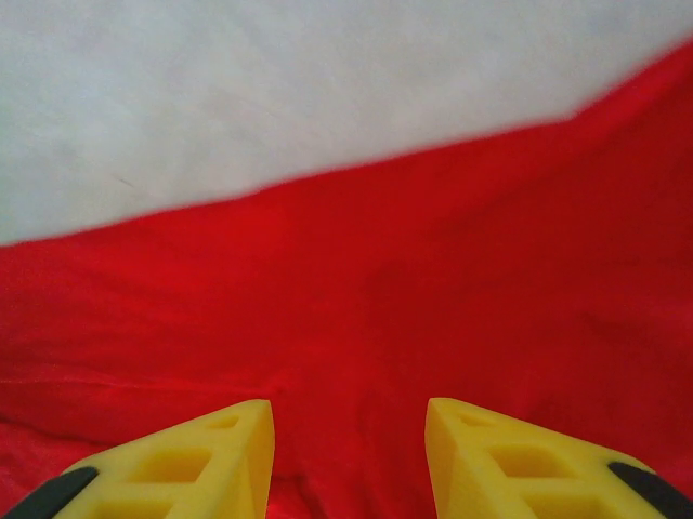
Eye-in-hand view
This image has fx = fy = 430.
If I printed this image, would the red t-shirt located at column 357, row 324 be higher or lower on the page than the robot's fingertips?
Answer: higher
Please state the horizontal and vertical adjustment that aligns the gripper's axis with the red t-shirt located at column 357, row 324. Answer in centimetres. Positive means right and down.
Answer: (0.6, 4.3)
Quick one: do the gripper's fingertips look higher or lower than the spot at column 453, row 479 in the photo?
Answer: higher
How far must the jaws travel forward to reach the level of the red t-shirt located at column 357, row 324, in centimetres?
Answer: 9.9
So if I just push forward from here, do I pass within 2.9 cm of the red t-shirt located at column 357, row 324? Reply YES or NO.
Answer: NO
